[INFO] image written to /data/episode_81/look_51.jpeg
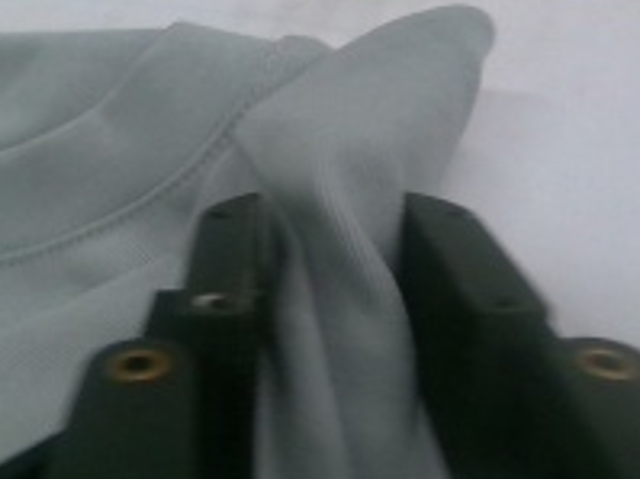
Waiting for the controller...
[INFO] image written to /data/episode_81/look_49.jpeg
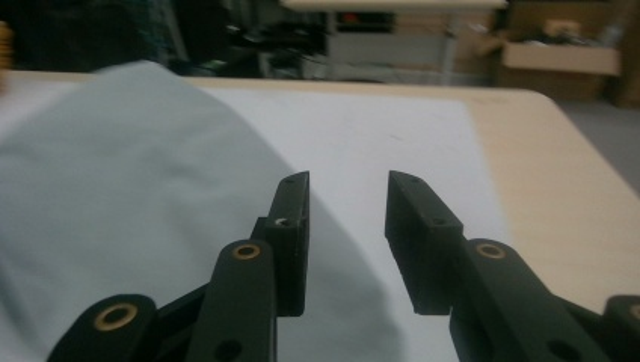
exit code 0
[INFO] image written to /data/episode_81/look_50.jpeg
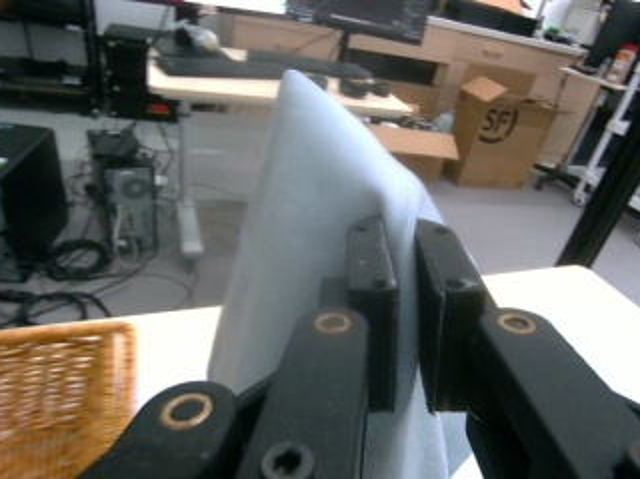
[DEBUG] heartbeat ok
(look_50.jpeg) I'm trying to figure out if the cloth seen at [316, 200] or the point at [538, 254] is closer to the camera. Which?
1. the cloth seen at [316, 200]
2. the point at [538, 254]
1
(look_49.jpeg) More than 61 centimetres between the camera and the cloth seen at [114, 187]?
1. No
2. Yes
1
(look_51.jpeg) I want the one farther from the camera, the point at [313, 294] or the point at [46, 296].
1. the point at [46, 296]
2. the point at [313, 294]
1
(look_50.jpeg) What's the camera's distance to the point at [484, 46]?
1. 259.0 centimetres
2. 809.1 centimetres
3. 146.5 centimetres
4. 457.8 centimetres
1
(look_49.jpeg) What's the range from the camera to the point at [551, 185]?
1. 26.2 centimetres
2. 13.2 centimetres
1
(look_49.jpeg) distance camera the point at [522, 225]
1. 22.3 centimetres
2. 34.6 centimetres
1
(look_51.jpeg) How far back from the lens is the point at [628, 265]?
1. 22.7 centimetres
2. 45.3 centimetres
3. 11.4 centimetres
3
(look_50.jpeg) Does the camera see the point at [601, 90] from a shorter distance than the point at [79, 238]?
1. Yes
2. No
2
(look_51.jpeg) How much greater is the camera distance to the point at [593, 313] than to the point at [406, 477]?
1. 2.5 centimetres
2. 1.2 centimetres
1
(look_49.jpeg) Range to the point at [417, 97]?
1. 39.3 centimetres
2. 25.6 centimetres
1
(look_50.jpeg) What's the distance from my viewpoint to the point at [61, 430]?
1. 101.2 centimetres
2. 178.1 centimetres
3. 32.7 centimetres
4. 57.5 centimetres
3
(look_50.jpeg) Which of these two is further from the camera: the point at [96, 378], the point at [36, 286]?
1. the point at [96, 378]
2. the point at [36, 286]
2
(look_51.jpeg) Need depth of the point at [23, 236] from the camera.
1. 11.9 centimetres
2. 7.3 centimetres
1
